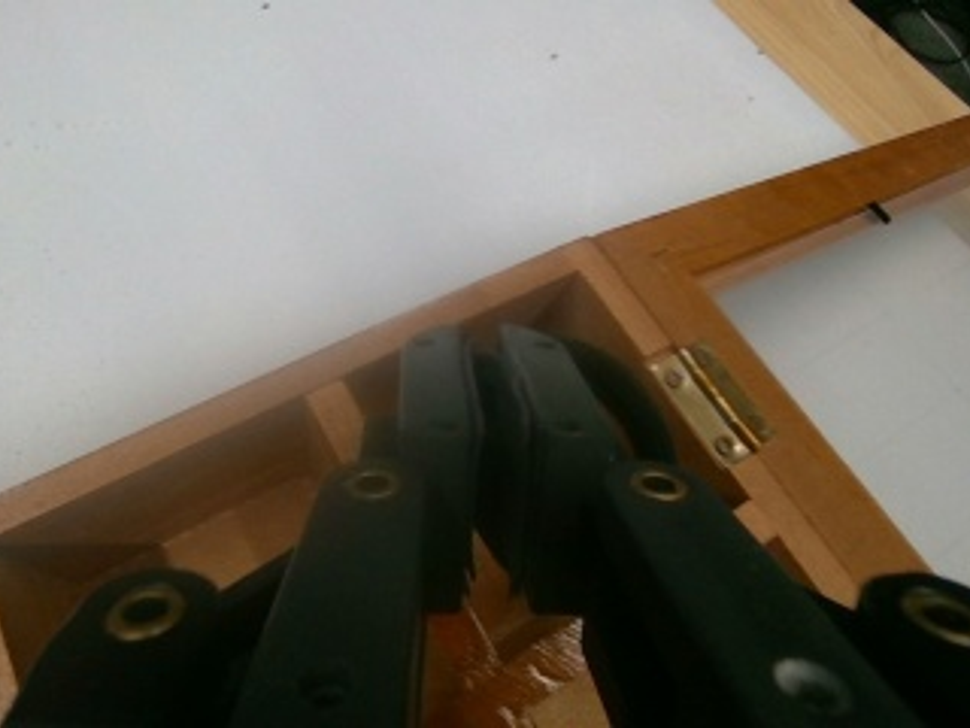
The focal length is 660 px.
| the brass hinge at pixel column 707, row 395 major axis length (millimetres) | 24 |
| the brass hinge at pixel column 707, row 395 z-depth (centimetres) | 13 |
